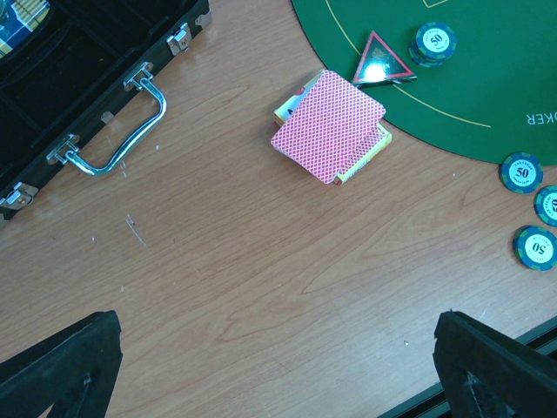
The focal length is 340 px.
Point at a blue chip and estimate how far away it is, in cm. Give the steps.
Pixel: (520, 173)
Edges: (499, 173), (542, 173)
Apparent span = 542 − 499 = 43 px
True span ≈ 4.1 cm
Depth = focal length × true span / apparent span = 340 × 4.1 / 43 = 32.4 cm
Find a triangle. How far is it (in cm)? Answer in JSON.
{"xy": [381, 65], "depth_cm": 33.3}
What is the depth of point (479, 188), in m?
0.324
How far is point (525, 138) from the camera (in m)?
0.331
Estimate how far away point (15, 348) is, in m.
0.296
